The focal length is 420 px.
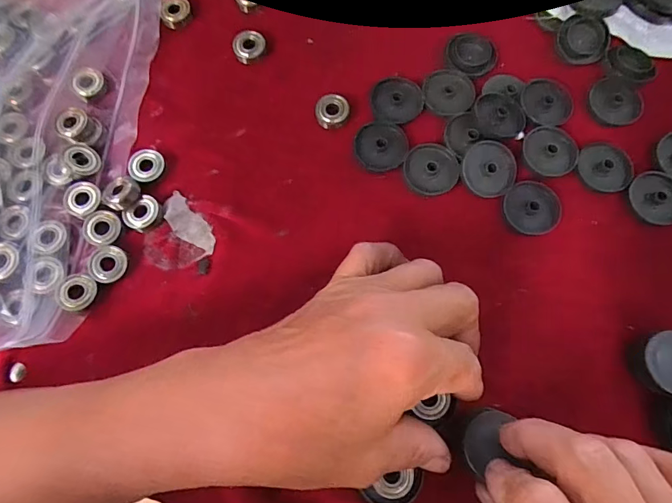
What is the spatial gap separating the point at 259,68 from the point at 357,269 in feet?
0.535

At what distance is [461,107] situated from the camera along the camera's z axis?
26.8 centimetres

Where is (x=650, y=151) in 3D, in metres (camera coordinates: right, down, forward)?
(0.195, -0.062, 0.260)

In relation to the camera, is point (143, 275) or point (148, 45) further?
point (148, 45)

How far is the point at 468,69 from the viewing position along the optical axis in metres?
0.275

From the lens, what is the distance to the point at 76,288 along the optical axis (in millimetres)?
236

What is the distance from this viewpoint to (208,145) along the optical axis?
266mm

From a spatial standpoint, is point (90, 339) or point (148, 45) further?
point (148, 45)

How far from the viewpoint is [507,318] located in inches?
9.46

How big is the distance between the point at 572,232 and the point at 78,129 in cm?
30.5

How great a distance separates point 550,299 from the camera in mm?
242

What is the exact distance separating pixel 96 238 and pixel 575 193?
0.286 metres

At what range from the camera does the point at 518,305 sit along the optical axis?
0.242 m

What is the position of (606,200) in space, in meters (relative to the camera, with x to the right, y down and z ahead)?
(0.164, -0.031, 0.254)

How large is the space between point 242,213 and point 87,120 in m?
0.114

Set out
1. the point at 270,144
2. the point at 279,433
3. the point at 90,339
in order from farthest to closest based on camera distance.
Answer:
1. the point at 270,144
2. the point at 90,339
3. the point at 279,433

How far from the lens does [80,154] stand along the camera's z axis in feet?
0.822

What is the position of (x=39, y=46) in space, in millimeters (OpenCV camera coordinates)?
(-192, -132, 271)

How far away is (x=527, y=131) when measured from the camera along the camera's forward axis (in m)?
0.263

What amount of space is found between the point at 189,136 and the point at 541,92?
0.226m

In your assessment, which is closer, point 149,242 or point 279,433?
point 279,433

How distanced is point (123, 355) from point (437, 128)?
228 millimetres

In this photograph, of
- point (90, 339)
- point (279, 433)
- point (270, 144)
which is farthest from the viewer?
point (270, 144)
